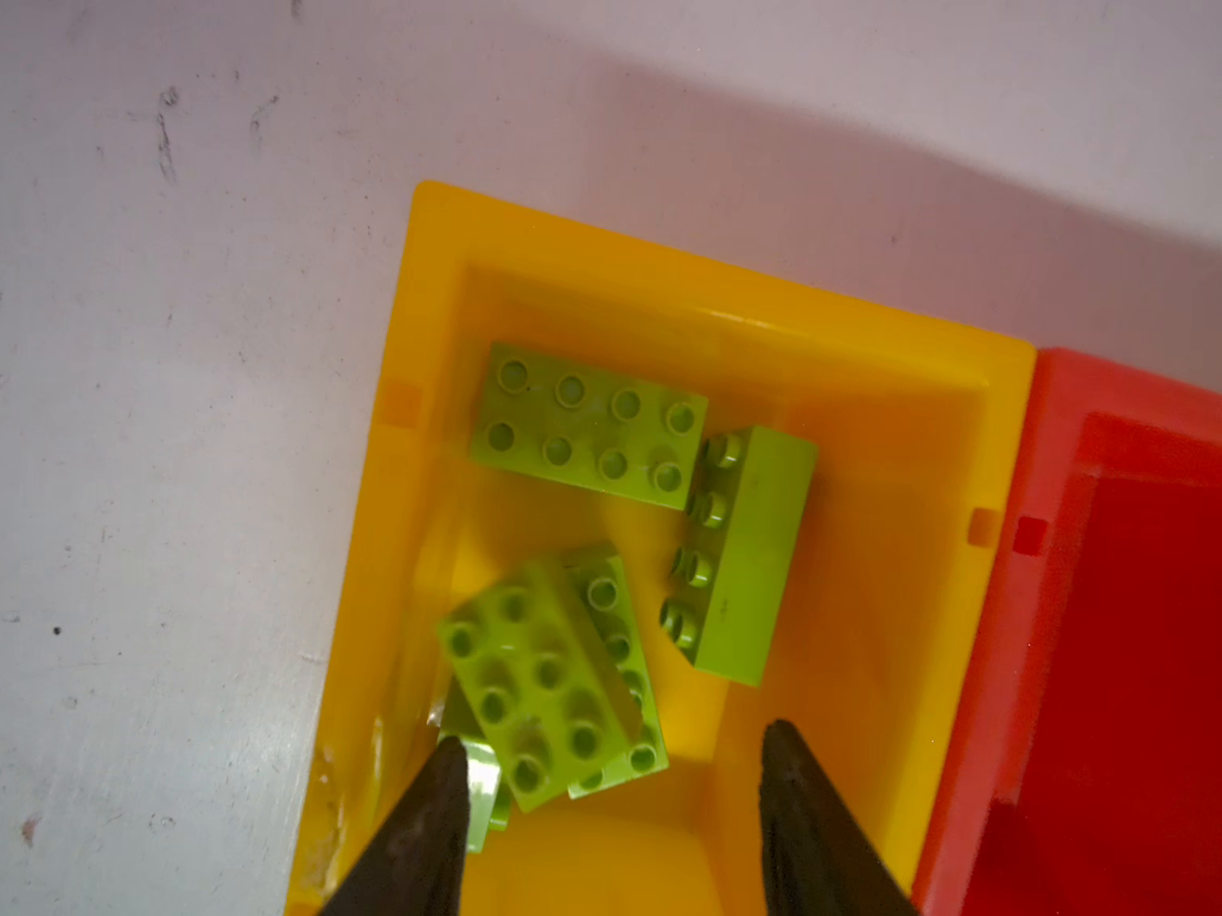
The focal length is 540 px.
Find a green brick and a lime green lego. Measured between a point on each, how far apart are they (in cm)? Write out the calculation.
Green brick: at (719, 611), depth ~ 14.5 cm
Lime green lego: at (592, 428), depth ~ 15.1 cm
Offset in the image plane ~ 5.8 cm
Depth offset = 15.1 - 14.5 = 0.6 cm
Straight-line distance = sqrt(offset in the image plane**2 + depth offset**2) = sqrt(5.8**2 + 0.6**2) = 5.8 cm
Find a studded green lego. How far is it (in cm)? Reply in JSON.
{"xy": [492, 786], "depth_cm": 14.4}
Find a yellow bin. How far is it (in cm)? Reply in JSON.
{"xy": [630, 869], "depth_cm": 16.2}
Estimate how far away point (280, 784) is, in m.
0.172
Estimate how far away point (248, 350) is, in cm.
16.0
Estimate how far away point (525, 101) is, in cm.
16.3
